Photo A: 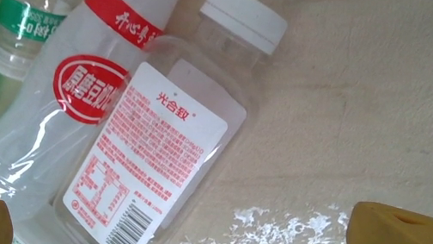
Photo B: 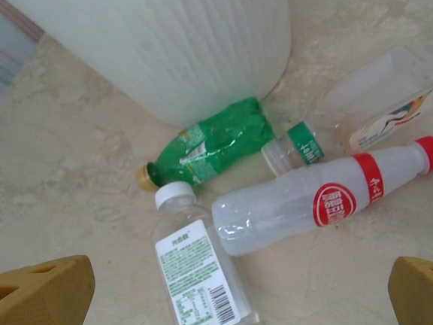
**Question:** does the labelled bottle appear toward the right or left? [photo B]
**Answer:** right

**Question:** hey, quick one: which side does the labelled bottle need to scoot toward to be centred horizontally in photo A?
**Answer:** right

